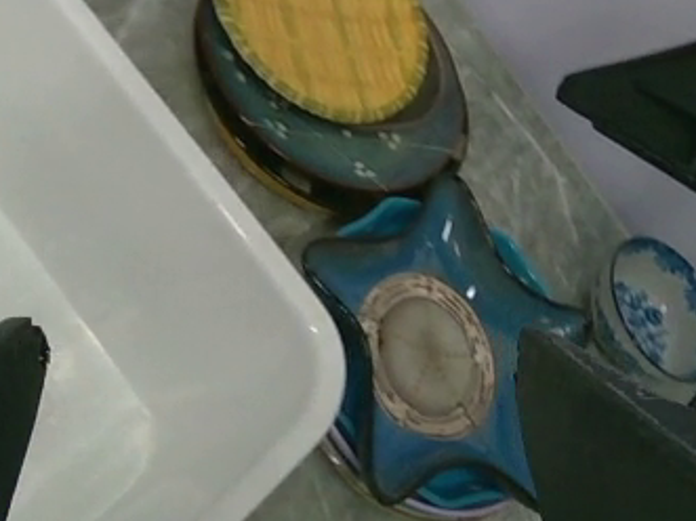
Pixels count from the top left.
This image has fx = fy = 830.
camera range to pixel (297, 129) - 55.0 cm
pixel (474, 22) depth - 76.6 cm
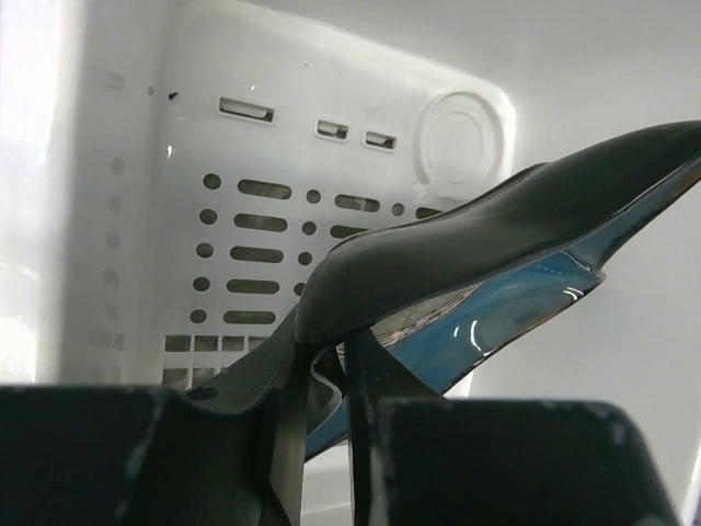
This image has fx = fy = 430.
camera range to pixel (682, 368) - 21.4 cm
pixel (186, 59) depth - 20.9 cm
